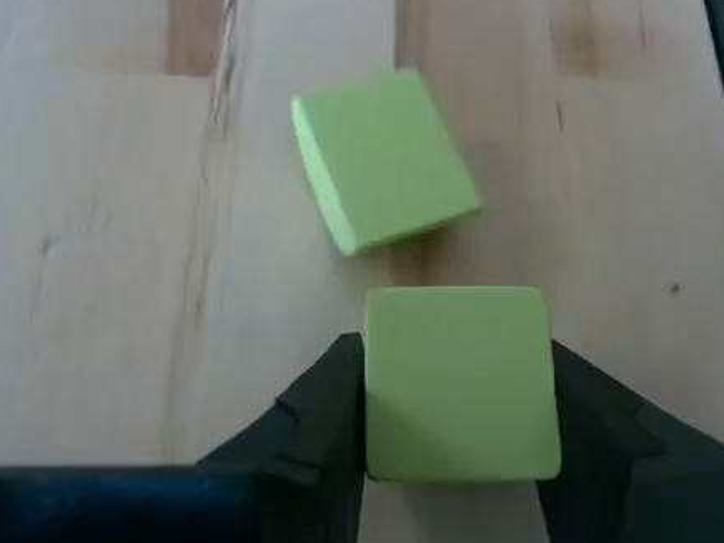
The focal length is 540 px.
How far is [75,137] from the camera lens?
0.123 meters

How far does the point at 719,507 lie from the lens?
46 millimetres

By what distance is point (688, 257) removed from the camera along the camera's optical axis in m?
0.124

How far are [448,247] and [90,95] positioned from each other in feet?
0.291

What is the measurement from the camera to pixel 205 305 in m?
0.113

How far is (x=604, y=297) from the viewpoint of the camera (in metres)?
0.119

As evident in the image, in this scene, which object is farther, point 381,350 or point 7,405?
point 7,405

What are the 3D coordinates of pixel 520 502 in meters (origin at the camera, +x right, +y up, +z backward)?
(0.031, -0.046, -0.104)

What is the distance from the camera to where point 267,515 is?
46 mm

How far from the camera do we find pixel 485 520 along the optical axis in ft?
0.339

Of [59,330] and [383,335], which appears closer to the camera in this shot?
[383,335]

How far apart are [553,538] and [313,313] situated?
6.1cm

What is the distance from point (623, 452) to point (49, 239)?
0.113 meters

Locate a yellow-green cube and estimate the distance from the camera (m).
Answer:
(460,383), 0.081 m

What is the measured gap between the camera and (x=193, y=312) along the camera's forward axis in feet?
0.370

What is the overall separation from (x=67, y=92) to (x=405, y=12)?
84mm

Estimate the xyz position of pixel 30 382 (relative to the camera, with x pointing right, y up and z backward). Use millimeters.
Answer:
(-63, -21, -107)

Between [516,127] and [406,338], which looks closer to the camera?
[406,338]
